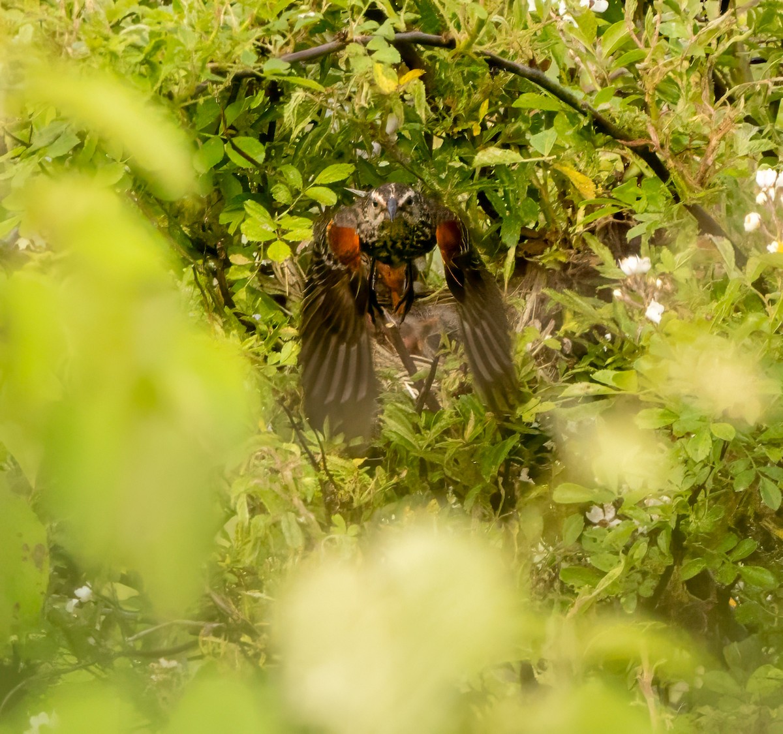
Q1. Compare the depth of the green leaf at <119, 122> and point <375, 629>; which is closer to the camera?
A1. The green leaf at <119, 122> is in front.

Q2. Tell me if point <383, 438> is farther away than point <21, 428>.
A2. Yes.

Q3. Measure the green leaf at <119, 122> to the thorny stem at <532, 77>, straight line.
A3. Straight line: 28.7cm.

Q4. What's the range from the camera to the thorny stem at <532, 77>?
A4. Estimated at 59.4cm.

Q5. In three-dimensional space, how far apart are point <21, 428> and point <375, 629>?
A5. I'd say 14.7cm.

